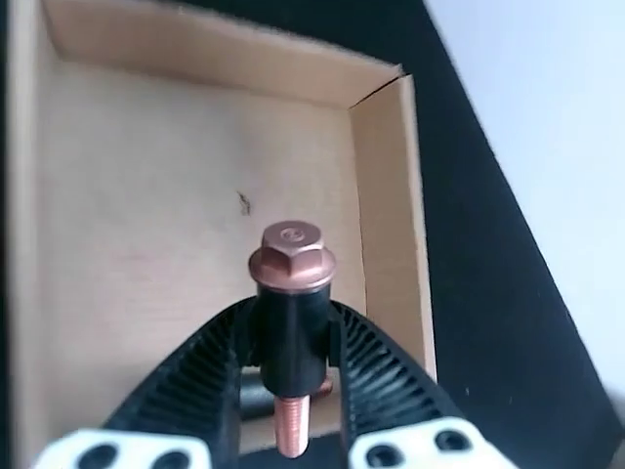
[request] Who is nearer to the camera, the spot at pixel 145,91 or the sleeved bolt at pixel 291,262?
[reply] the sleeved bolt at pixel 291,262
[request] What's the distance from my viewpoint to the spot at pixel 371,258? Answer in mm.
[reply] 240 mm
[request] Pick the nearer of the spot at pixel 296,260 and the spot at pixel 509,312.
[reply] the spot at pixel 296,260
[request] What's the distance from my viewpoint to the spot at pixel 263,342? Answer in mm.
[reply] 118 mm
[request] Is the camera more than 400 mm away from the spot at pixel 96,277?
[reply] no
